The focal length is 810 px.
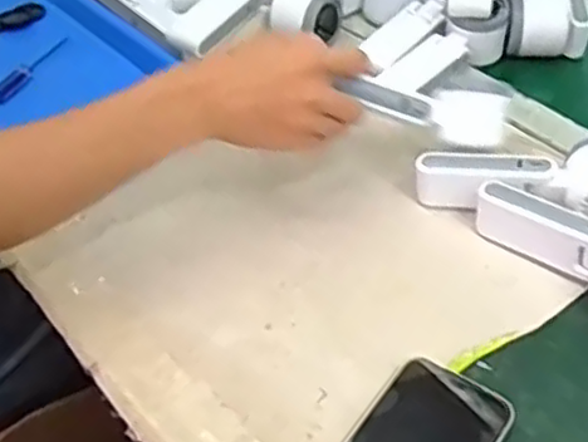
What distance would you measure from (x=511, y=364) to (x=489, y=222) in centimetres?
12.7

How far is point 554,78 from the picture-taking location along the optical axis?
0.82 m

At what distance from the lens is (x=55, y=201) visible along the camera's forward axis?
54.4 centimetres

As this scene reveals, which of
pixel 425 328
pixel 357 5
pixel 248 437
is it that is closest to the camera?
pixel 248 437

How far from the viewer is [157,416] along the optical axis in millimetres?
517

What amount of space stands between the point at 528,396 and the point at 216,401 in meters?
0.20

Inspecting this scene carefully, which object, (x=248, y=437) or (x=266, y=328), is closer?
(x=248, y=437)

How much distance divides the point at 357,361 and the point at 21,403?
48.1 centimetres

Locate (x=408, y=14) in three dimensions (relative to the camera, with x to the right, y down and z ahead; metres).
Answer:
(0.114, -0.205, 0.812)

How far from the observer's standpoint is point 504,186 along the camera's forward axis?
0.60 meters

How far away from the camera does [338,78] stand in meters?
0.62

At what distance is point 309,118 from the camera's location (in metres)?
0.59

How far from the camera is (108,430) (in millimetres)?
955

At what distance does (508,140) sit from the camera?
704 millimetres

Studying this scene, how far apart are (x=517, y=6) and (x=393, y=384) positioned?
1.469 feet

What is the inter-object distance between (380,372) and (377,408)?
33mm

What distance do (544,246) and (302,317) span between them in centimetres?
18.5

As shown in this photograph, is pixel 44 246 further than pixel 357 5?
No

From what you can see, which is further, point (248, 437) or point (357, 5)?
point (357, 5)

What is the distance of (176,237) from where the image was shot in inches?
25.63

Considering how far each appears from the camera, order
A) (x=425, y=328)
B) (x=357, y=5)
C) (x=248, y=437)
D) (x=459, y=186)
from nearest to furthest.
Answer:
(x=248, y=437), (x=425, y=328), (x=459, y=186), (x=357, y=5)

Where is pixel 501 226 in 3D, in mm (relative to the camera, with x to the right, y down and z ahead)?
(157, 4, 612)

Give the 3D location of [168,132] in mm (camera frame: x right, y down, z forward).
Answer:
(-86, -61, 565)
